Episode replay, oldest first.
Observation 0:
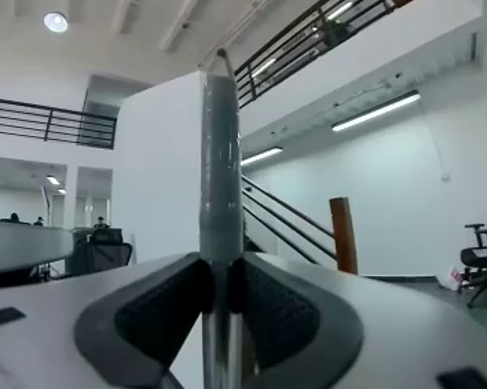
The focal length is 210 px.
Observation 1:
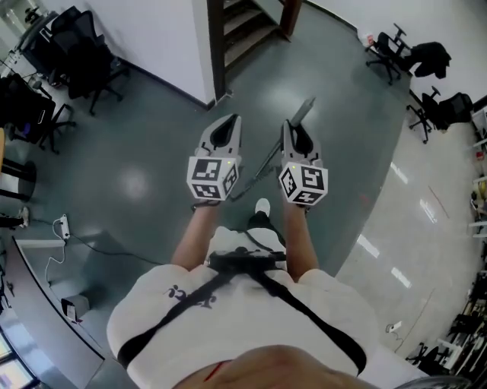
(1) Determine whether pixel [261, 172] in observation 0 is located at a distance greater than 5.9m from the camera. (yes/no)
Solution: No.
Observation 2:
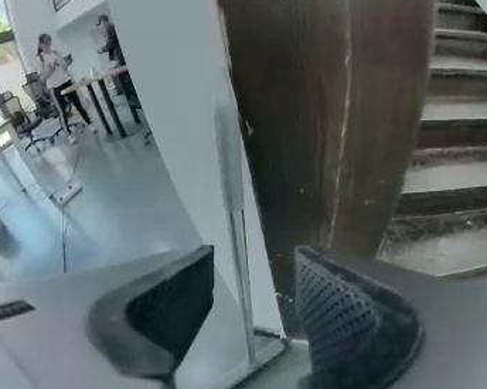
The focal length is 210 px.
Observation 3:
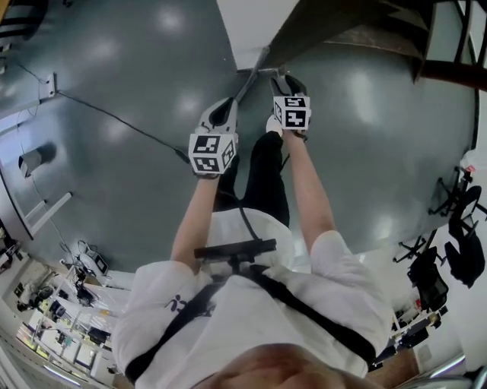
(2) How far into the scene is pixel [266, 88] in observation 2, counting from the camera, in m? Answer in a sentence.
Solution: The camera is separated from pixel [266, 88] in observation 2 by 0.13m.
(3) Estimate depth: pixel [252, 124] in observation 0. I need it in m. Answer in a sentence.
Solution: Pixel [252, 124] in observation 0 sits 2.73m from the camera.
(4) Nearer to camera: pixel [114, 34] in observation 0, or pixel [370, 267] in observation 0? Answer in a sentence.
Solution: Between pixel [114, 34] in observation 0 and pixel [370, 267] in observation 0, the one more in the foreground is pixel [370, 267] in observation 0.
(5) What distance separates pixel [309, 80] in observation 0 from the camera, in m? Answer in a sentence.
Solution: The range from the camera to pixel [309, 80] in observation 0 is 1.97m.
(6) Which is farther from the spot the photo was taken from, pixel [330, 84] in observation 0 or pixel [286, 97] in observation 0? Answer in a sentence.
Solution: Of pixel [330, 84] in observation 0 and pixel [286, 97] in observation 0, the one with the larger depth is pixel [286, 97] in observation 0.
